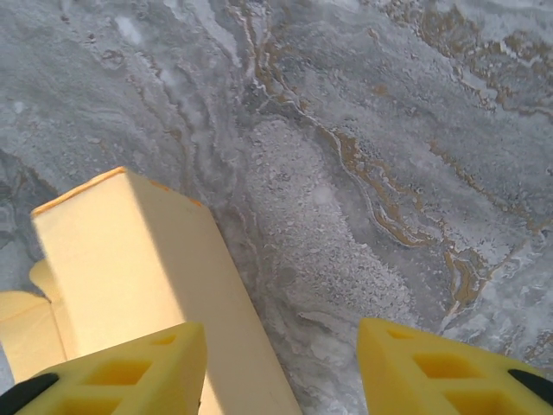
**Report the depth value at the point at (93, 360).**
Estimated at 7.1 cm.

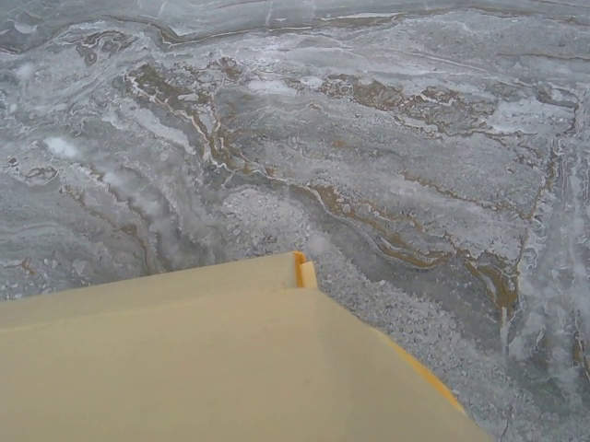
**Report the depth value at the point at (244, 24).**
Estimated at 31.4 cm.

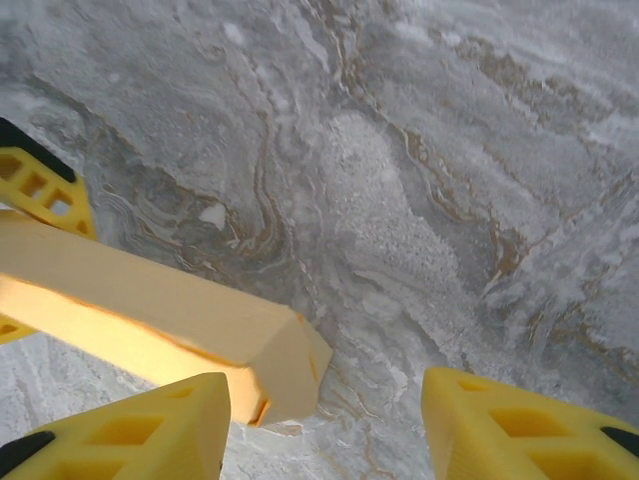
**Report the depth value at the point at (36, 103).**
Estimated at 34.8 cm.

